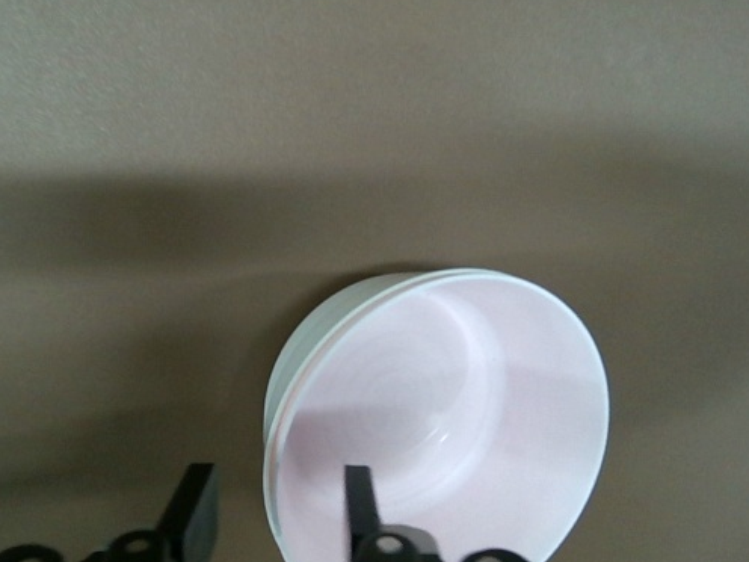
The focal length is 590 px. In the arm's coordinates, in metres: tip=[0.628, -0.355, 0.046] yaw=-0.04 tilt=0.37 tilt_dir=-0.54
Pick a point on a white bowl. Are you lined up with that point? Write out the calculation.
White bowl: at (456, 382)
Going straight down, the gripper lands at: (278, 496)
Error right in the picture ≈ 0.080 m
Error up in the picture ≈ 0.006 m
Picture right, in the arm's axes = (cos(yaw), sin(yaw)) = (cos(-0.04), sin(-0.04)) = (0.999, -0.040)
Picture up, in the arm's axes = (-sin(yaw), cos(yaw)) = (0.040, 0.999)
Move = error right · picture right + error up · picture up = 0.080 · (0.999, -0.040) + 0.006 · (0.040, 0.999) = (0.080, 0.003) m
New position = tip + move = (0.628, -0.355) + (0.080, 0.003) = (0.708, -0.352) m
Distance to move = √(0.080² + 0.003²) = 0.080 m
Lined up (within 0.02 m)? 0.080 ≥ 0.02, so no
